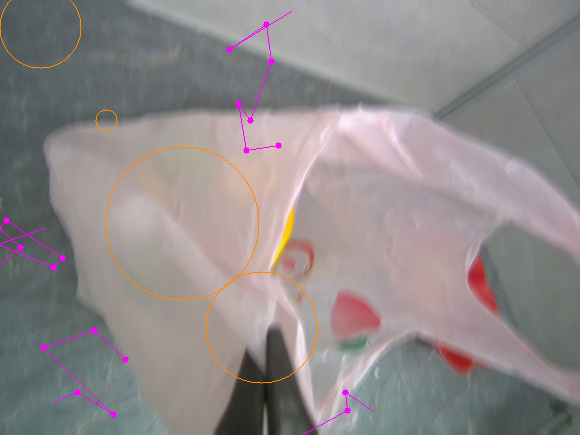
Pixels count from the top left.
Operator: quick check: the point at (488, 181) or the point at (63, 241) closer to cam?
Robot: point at (488, 181)
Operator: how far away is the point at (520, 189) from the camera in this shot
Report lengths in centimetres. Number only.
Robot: 16.6
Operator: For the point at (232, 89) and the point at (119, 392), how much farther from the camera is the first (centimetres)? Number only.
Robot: 18.7
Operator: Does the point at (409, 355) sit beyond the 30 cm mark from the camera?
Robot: Yes.
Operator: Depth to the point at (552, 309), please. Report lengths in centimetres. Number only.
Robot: 63.4
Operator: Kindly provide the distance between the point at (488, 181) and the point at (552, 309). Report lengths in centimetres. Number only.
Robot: 69.5
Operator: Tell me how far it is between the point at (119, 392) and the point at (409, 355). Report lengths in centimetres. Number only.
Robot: 41.5
